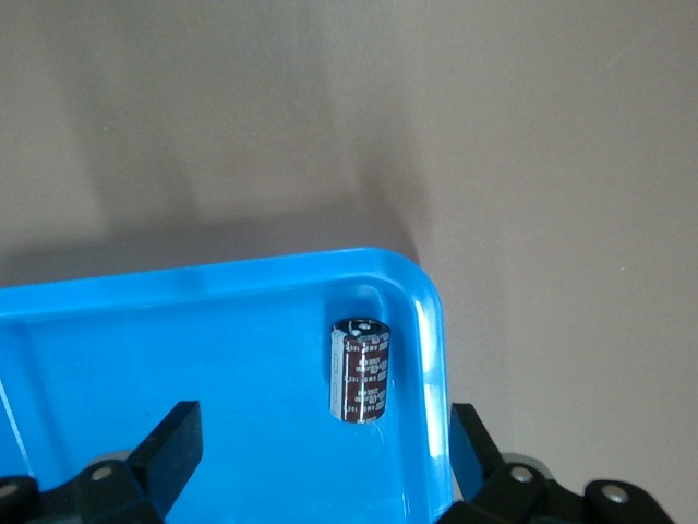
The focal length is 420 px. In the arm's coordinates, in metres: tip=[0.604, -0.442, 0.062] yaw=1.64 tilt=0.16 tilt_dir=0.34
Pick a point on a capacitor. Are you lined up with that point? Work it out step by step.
Capacitor: at (360, 338)
Where the gripper would land: (327, 368)
Offset right in the picture ~ 0.016 m
Offset up in the picture ~ 0.018 m
Picture right, in the arm's axes = (cos(yaw), sin(yaw)) = (cos(1.64), sin(1.64)) = (-0.069, 0.998)
Picture up, in the arm's axes = (-sin(yaw), cos(yaw)) = (-0.998, -0.069)
Move = offset right * picture right + offset up * picture up = 0.016 * (-0.069, 0.998) + 0.018 * (-0.998, -0.069) = (-0.019, 0.015) m
New position = tip + move = (0.604, -0.442) + (-0.019, 0.015) = (0.585, -0.427) m
Length of the move = sqrt((-0.019)**2 + 0.015**2) = 0.024 m
Lined up (within 0.02 m)? 0.024 >= 0.02, so no
